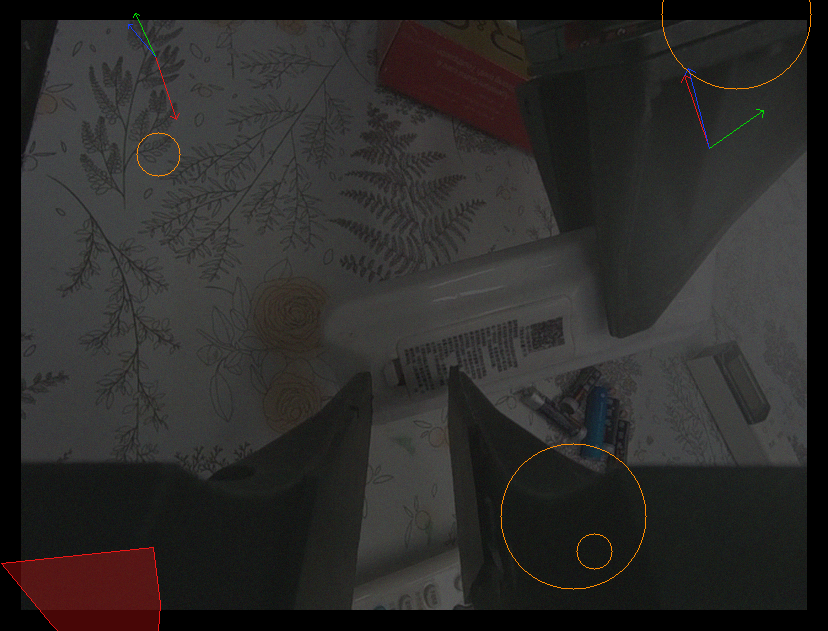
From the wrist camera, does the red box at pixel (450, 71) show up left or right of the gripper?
right
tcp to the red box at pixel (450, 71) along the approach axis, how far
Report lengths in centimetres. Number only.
20
